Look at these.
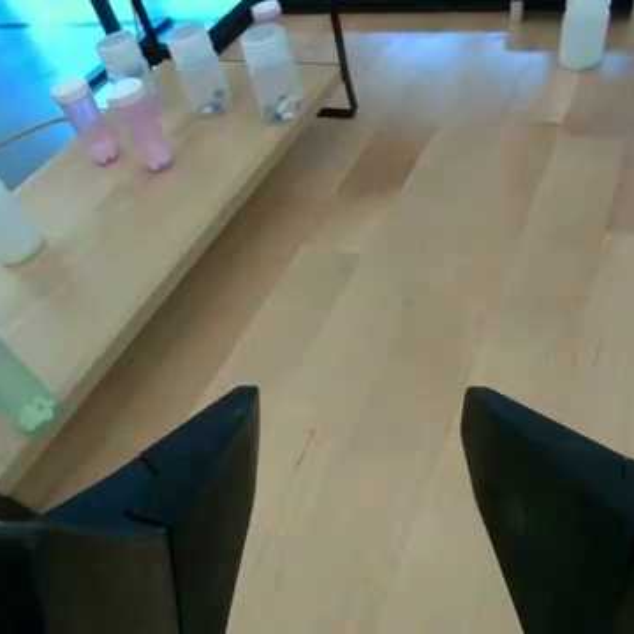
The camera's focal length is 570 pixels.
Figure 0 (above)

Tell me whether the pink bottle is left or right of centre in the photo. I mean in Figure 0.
Left.

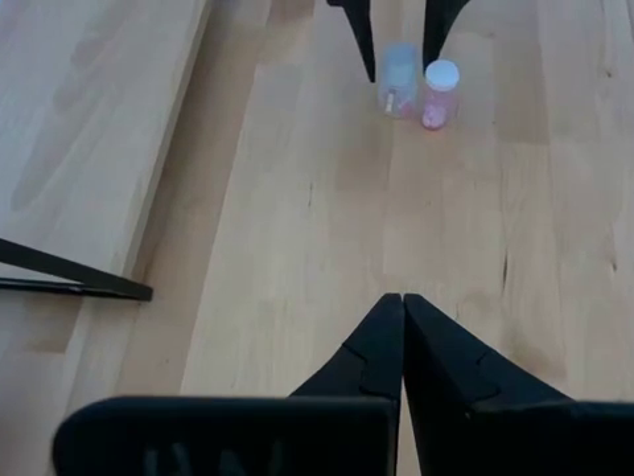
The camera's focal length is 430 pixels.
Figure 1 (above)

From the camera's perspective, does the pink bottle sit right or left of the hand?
Right.

